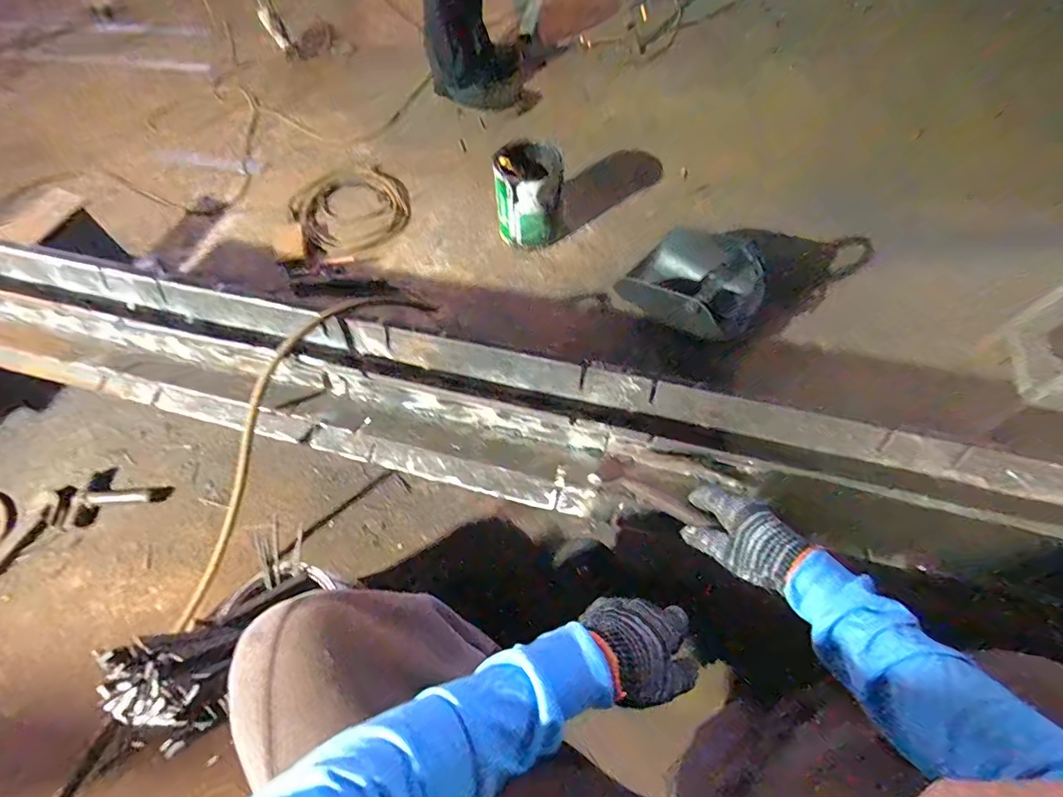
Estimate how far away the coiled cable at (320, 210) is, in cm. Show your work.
Edges: (292, 223), (406, 187)
Physical size: about 32.8 cm
Size in pixels = sqrt((406 - 292)^2 + (223 - 187)^2) = 120 px
Focal length: about 490 px
Distance = focal length * physical size / size in pixels = 490 * 32.8 / 120 = 133.9 cm
